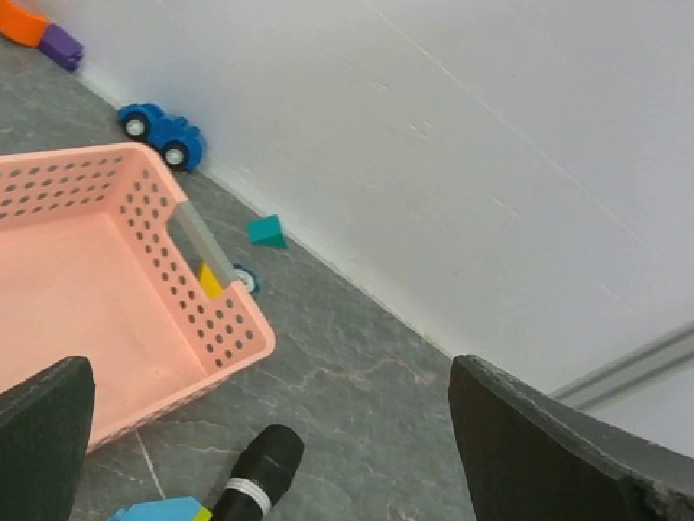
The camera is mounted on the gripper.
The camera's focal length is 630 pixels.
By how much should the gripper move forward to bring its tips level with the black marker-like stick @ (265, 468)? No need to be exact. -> 11cm
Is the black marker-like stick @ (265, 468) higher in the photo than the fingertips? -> no
